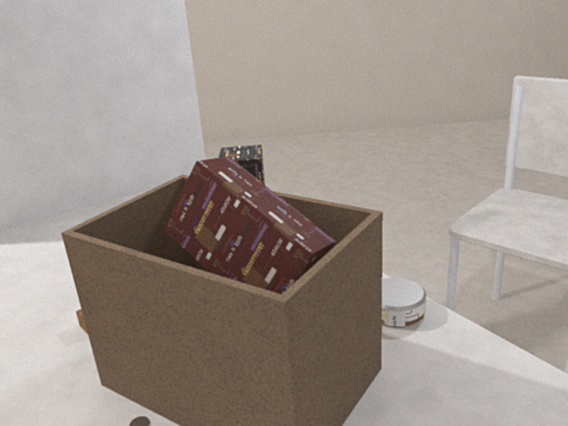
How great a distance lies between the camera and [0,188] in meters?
1.135

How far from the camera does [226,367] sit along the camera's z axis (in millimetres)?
534

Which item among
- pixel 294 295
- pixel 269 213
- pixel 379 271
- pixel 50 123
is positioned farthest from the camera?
pixel 50 123

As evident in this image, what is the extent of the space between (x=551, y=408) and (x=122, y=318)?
0.493 metres

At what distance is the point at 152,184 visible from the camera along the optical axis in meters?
1.330

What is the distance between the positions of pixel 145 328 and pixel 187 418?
116 millimetres

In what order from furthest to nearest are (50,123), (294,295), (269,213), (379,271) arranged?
(50,123) > (379,271) > (269,213) > (294,295)

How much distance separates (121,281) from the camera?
1.902ft

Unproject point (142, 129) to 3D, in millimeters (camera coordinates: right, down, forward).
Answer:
(-331, -196, 1273)

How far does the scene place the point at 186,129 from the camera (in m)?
1.338

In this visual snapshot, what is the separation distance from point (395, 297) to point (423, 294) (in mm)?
42

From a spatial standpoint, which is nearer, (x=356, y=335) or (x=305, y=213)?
(x=356, y=335)

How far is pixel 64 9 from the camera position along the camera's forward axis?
1101mm

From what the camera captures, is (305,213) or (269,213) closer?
(269,213)

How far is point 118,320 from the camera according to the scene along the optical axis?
61.4cm

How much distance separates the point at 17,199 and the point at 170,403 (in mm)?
740

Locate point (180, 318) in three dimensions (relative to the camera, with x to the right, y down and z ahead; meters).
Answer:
(-0.104, 0.105, 0.545)

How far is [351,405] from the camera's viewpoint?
62.5 cm

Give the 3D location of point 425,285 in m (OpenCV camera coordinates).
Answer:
(0.580, 0.296, 2.236)

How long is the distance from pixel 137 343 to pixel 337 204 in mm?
276

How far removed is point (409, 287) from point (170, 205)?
36.2cm

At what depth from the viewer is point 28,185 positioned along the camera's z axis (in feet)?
3.824
